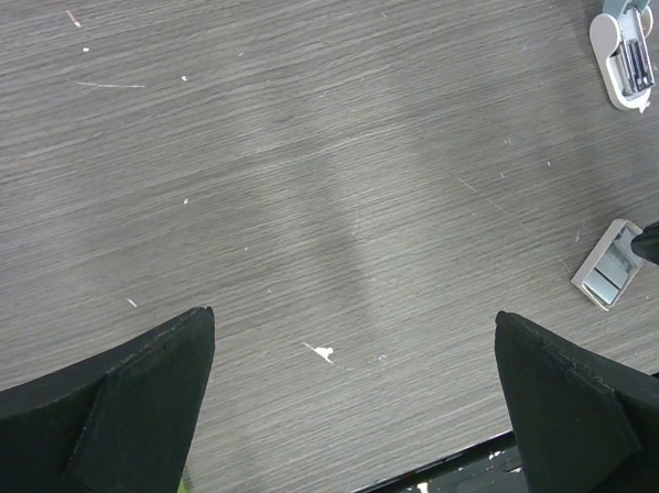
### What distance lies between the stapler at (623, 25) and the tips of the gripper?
28.2 centimetres.

